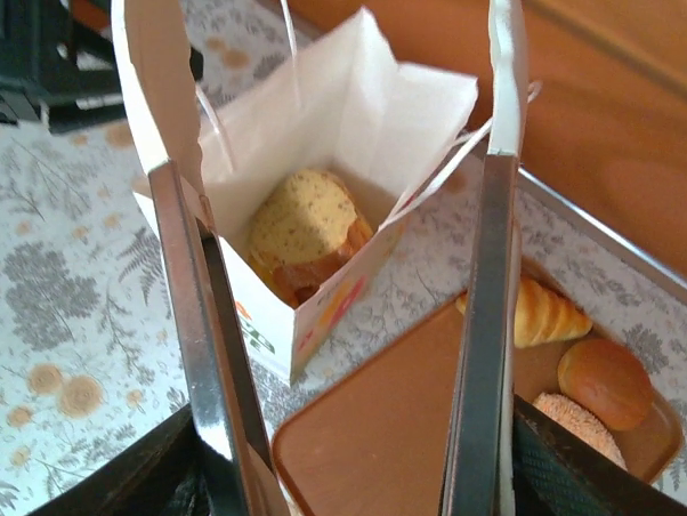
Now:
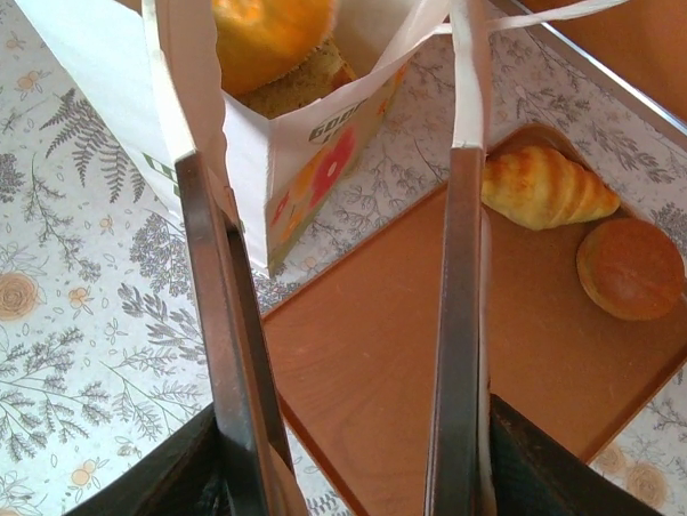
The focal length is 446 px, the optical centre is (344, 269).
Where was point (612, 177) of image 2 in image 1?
[586, 301]
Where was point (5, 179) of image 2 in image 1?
[85, 298]
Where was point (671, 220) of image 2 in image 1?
[641, 339]
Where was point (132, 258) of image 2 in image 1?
[181, 366]
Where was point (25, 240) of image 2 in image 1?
[96, 349]
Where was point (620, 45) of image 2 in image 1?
[585, 192]
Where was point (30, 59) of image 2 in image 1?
[115, 205]
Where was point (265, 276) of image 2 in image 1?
[288, 385]
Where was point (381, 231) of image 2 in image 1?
[388, 346]
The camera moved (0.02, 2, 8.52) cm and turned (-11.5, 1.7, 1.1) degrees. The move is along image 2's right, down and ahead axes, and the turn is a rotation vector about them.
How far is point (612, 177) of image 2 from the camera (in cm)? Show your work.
Same point in image 1: (586, 301)
Lens distortion: small
With the camera's turn undone = (586, 301) rotated by (11.5, -1.7, -1.1) degrees = (570, 207)
Disparity in x = 570 - 612 = -42 px
Pixels from centre = 570 - 344 = 226 px
Depth = (focal length * move right - pixels from centre * move ahead) / disparity = (446 * 0.02 - 226 * 8.52) / (-42) = (8.92 - 1925.52) / (-42) = -1916.6 / (-42) = 45.6 cm
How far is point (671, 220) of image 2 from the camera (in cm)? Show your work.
Same point in image 1: (641, 339)
Lens distortion: small
With the camera's turn undone = (641, 339) rotated by (11.5, -1.7, -1.1) degrees = (620, 243)
Disparity in x = 620 - 671 = -51 px
Pixels from centre = 620 - 344 = 276 px
Depth = (focal length * move right - pixels from centre * move ahead) / disparity = (446 * 0.02 - 276 * 8.52) / (-51) = (8.92 - 2351.52) / (-51) = -2342.6 / (-51) = 45.9 cm
